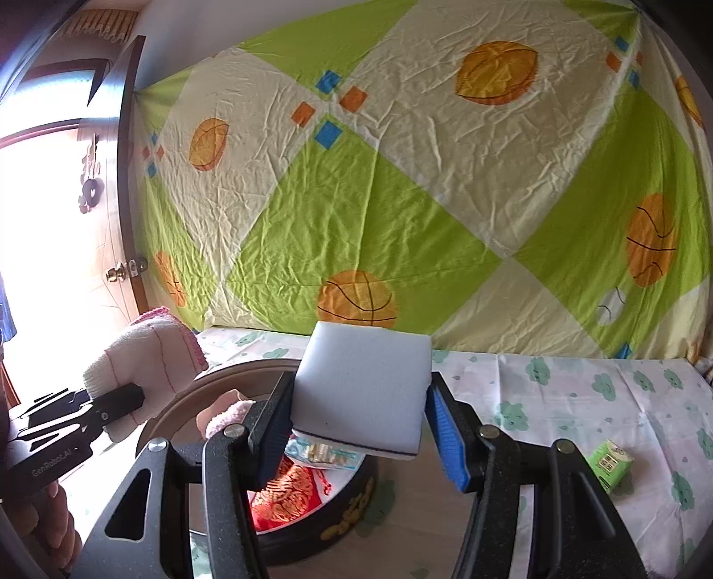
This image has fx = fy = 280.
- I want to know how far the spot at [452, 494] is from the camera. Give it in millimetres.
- 206 mm
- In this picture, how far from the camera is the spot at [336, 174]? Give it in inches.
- 15.4 in
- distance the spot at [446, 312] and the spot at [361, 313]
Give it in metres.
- 0.147 m
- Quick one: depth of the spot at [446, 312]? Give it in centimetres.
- 43.8 cm
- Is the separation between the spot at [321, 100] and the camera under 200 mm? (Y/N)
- N
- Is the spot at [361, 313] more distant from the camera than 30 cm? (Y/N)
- Y
